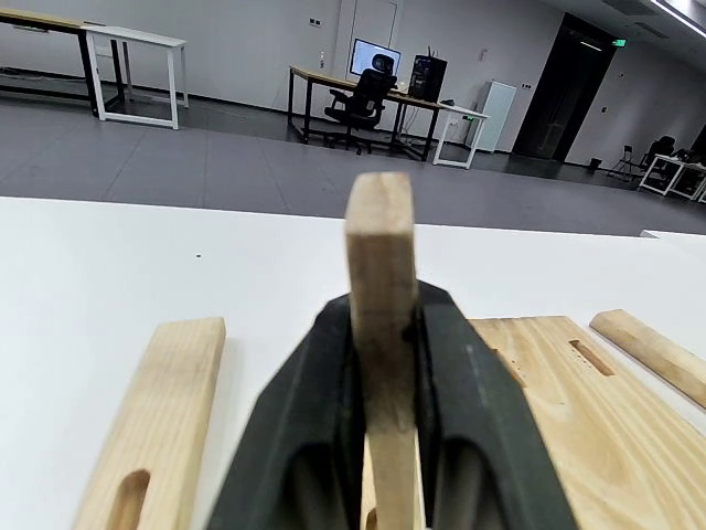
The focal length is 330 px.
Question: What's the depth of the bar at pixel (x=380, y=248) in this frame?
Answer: Looking through the camera, the bar at pixel (x=380, y=248) is about 6.3 centimeters away.

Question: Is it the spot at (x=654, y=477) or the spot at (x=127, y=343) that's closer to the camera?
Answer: Weighing the spot at (x=654, y=477) against the spot at (x=127, y=343) for camera distance, the nearer is the spot at (x=654, y=477).

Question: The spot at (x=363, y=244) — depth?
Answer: The spot at (x=363, y=244) sits 6.3 centimeters from the camera.

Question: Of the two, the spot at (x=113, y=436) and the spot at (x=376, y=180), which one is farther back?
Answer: Ranking the spot at (x=113, y=436) and the spot at (x=376, y=180) by depth, the farther comes out as the spot at (x=113, y=436).

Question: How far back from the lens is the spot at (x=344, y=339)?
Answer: The photo places the spot at (x=344, y=339) at a depth of 6.9 centimeters.

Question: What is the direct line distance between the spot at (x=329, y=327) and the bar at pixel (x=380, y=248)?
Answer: The vector from the spot at (x=329, y=327) to the bar at pixel (x=380, y=248) has a length of 2.1 centimeters.

